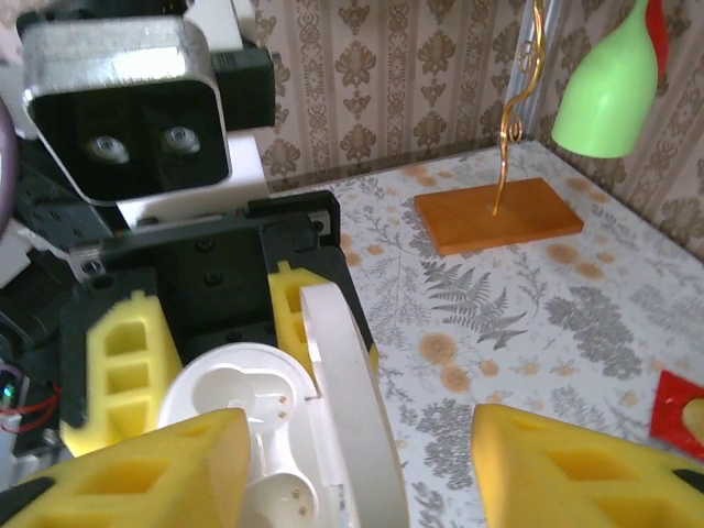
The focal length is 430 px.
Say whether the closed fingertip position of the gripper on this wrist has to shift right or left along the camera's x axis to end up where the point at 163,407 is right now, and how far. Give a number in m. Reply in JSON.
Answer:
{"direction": "left", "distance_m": 0.049}

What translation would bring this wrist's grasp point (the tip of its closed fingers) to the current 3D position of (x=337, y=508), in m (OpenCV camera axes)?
(-0.005, 0.018, 0.000)

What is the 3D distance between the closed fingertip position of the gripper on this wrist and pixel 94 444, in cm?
6.7

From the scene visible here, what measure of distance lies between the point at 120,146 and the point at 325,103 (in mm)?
653

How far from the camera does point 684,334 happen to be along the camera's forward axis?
47.5 centimetres

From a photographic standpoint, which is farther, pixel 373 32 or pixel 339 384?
pixel 373 32

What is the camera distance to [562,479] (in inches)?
2.42

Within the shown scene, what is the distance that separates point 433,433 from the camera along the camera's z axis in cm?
40.5

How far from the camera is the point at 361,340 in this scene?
88 millimetres

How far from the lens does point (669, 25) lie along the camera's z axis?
21.51 inches

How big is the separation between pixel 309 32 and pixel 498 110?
403 millimetres

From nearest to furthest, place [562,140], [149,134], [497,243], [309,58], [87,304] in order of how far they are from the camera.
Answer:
1. [149,134]
2. [87,304]
3. [562,140]
4. [497,243]
5. [309,58]

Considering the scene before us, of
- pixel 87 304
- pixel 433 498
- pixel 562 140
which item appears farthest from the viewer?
pixel 562 140

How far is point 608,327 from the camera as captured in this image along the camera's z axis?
0.486 m

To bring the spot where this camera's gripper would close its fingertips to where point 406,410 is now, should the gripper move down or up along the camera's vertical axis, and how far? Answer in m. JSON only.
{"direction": "down", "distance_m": 0.110}

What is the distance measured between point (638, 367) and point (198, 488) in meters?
0.505

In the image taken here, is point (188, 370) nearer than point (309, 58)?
Yes

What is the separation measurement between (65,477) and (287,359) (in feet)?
0.182

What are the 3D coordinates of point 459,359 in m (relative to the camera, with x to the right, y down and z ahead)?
(0.112, 0.103, 0.464)

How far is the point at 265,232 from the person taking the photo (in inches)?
5.79

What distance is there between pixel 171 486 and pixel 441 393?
40.3 cm

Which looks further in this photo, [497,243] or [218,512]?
[497,243]

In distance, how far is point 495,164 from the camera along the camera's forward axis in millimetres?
745

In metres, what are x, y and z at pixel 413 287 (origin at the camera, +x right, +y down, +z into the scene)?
(0.073, 0.030, 0.542)

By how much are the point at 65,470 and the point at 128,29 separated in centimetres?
9.4

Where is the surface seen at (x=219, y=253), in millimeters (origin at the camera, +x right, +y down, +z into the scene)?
(-48, -4, 151)

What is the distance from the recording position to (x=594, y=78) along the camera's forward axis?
39.6cm
